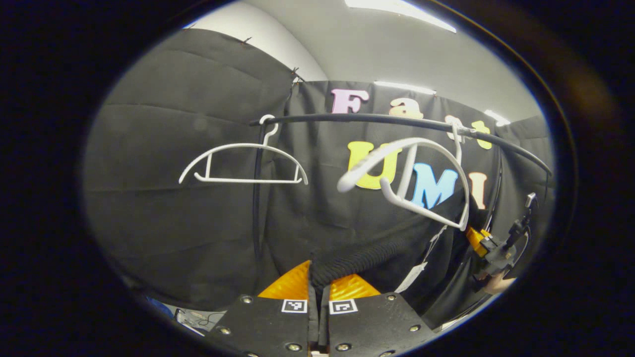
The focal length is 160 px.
Question: What's the distance to the surface at 264,216 from the camera position (cm)?
Answer: 113.9 cm

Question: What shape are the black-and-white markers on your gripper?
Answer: They are square.

Question: Report the depth value at the surface at 202,136. [cm]
Answer: 59.7 cm

Question: I wonder if the surface at 355,294 is further away from the camera than the surface at 284,150. (yes/no)
Answer: no

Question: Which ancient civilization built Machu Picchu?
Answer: The Inca

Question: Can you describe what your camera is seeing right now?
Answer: Through a round fisheye view, I see two white clothes hangers on a dark rail in front of black curtains with colourful letters, and a gripper with orange fingers at the bottom.

Question: Say which is nearer to the lens: the surface at 224,113 or the black rail at 357,119.
Answer: the black rail at 357,119

